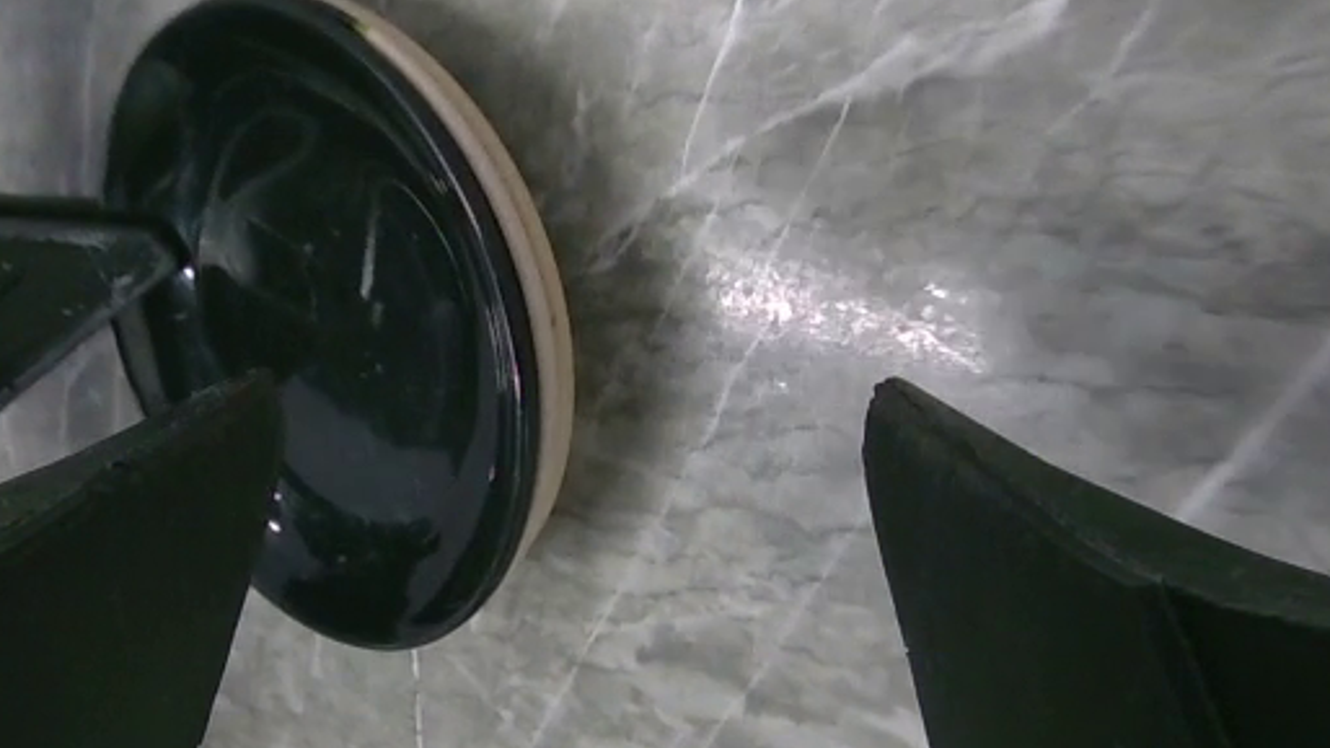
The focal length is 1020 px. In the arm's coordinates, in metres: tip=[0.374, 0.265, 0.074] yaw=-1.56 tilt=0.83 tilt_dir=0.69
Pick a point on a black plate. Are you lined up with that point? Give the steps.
Black plate: at (350, 265)
Going straight down, the gripper lands at: (751, 305)
Gap right in the image ~ -0.091 m
Gap up in the image ~ -0.001 m
Image right, in the arm's axes = (cos(yaw), sin(yaw)) = (cos(-1.56), sin(-1.56)) = (0.011, -1.000)
Image up, in the arm's axes = (-sin(yaw), cos(yaw)) = (1.000, 0.011)
Move = gap right * image right + gap up * image up = -0.091 * (0.011, -1.000) + (-0.001) * (1.000, 0.011) = (-0.002, 0.091) m
Target = tip + move = (0.374, 0.265) + (-0.002, 0.091) = (0.372, 0.356) m
Length of the move = sqrt((-0.002)**2 + 0.091**2) = 0.091 m
Lined up (within 0.02 m)? 0.091 >= 0.02, so no
